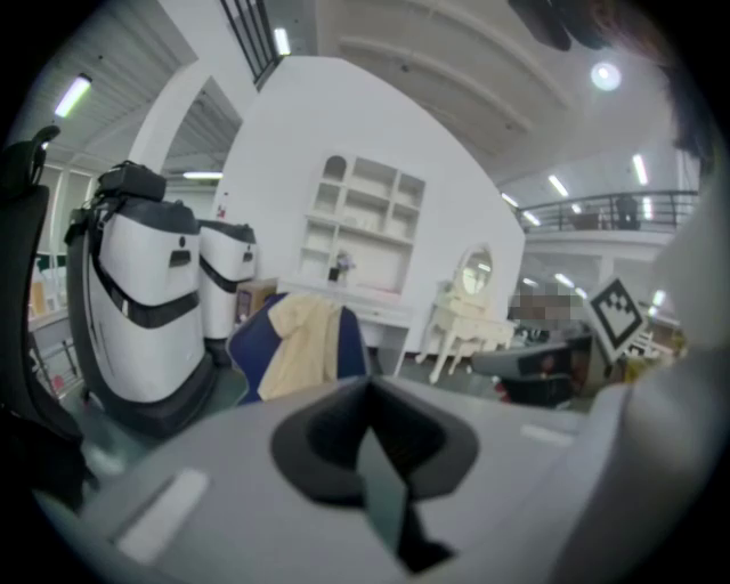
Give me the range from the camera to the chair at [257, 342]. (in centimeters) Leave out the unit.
45.3
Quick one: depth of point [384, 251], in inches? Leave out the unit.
66.4
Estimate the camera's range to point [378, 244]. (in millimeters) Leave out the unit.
1663
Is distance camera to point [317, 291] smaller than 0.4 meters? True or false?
False
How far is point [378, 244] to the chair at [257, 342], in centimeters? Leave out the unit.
143.1
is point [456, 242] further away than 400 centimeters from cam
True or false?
False
